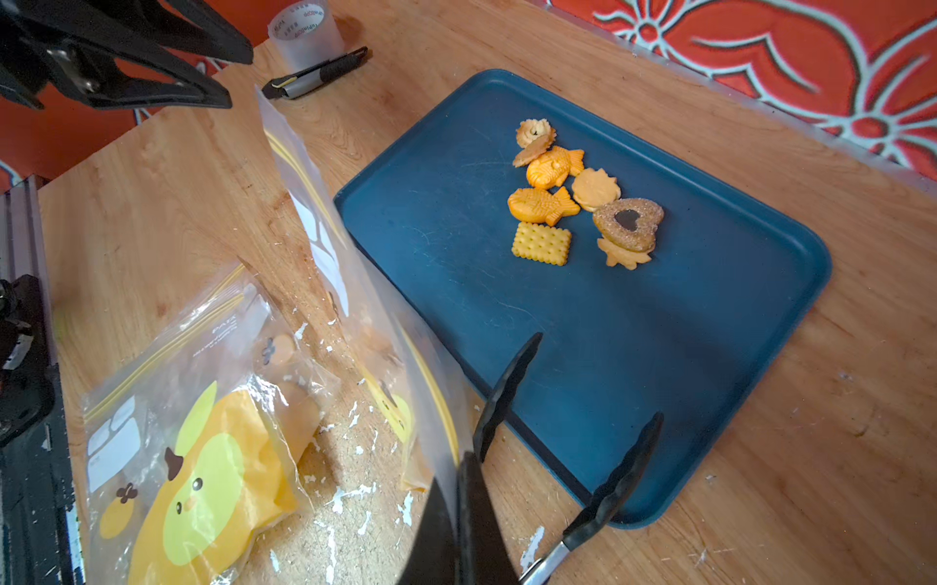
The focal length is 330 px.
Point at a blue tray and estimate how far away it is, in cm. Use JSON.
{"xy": [668, 336], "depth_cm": 25.5}
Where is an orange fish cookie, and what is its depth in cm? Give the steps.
Pixel: (535, 205)
Opposite edges: (509, 208), (579, 206)
Span in the image = sqrt((579 - 509)^2 + (208 - 206)^2) = 70 px
Real span ≈ 6.4 cm
Depth = focal length * real span / span in the image = 330 * 6.4 / 70 = 30.2 cm
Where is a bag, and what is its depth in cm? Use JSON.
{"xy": [203, 421], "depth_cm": 25.1}
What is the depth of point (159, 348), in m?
0.325
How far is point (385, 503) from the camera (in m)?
0.247
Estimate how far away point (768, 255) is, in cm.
26.7
